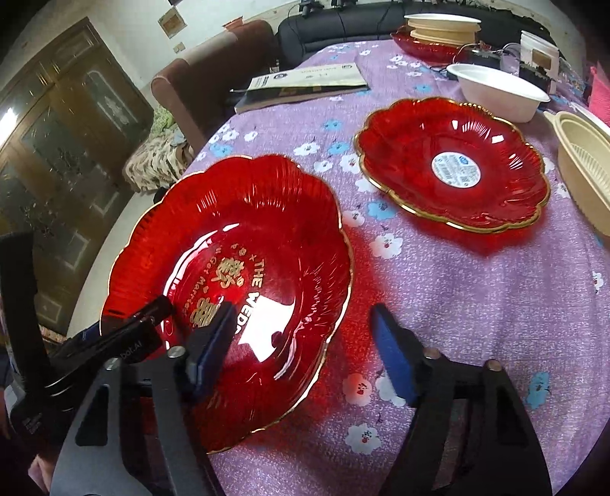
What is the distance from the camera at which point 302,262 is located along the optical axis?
0.149 meters

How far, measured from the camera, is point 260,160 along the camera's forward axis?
0.505 feet

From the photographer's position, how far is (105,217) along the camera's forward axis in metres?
2.025

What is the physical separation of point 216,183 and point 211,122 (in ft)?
3.811

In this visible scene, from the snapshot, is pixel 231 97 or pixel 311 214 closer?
pixel 311 214

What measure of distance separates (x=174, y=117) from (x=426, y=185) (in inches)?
51.21

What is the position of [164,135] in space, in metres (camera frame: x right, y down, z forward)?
(-1.202, -1.005, 1.631)

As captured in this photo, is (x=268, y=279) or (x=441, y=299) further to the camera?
(x=268, y=279)

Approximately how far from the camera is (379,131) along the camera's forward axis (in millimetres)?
169

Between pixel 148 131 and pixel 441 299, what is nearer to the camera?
pixel 441 299

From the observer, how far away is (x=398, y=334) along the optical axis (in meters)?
0.084

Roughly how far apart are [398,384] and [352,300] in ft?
0.206

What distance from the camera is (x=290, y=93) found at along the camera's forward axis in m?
0.277

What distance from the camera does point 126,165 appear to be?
178.1 cm

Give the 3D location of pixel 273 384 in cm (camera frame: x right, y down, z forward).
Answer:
(-1.6, 7.4, 11.5)

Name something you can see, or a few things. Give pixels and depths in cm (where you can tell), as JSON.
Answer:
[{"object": "flat packet", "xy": [305, 82], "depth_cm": 28.8}, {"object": "cream strainer bowl", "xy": [583, 160]}, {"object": "white bowl", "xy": [500, 91]}, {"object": "white sticker", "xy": [451, 163], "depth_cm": 15.1}, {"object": "purple flowered cloth", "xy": [476, 289], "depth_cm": 10.6}]

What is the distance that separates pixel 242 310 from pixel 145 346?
0.228ft

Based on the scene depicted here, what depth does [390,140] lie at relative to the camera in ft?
0.566
